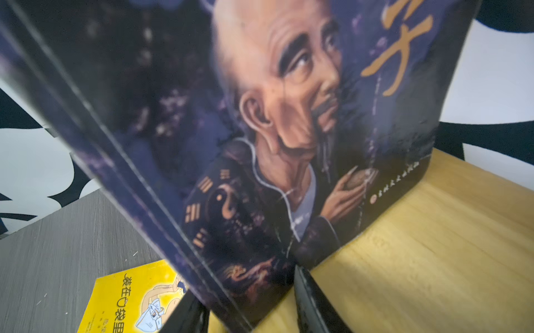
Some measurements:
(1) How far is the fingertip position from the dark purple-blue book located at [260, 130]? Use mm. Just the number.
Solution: 71
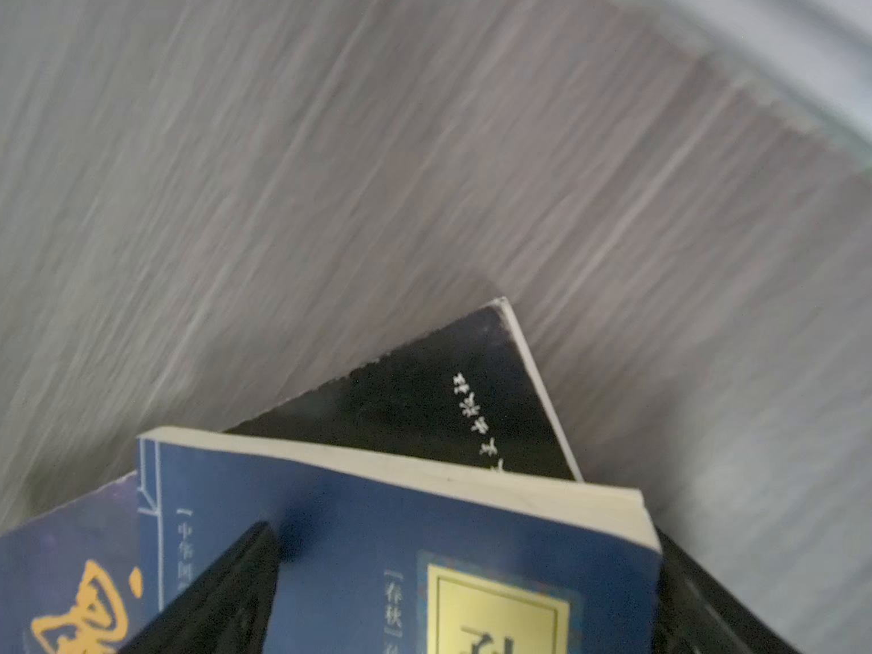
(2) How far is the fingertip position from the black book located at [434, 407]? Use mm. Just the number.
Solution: 29
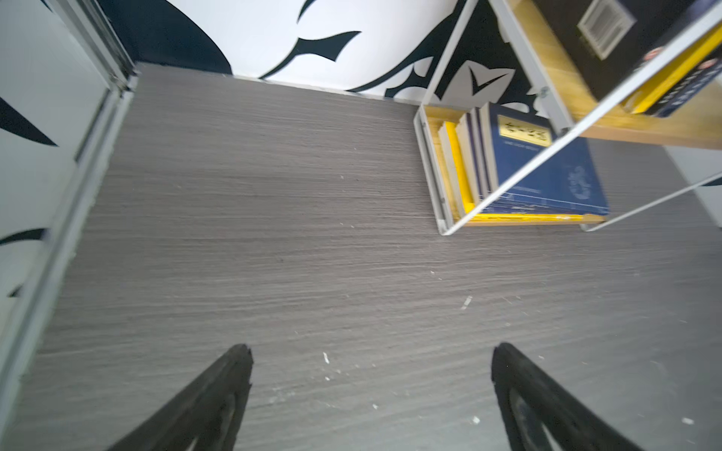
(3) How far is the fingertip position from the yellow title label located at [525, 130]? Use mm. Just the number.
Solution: 376
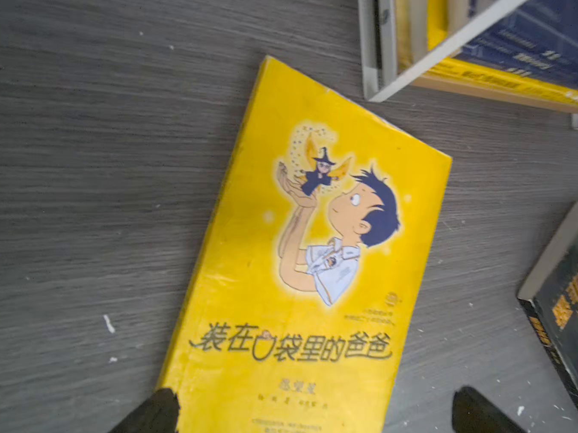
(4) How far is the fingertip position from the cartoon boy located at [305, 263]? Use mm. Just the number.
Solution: 92
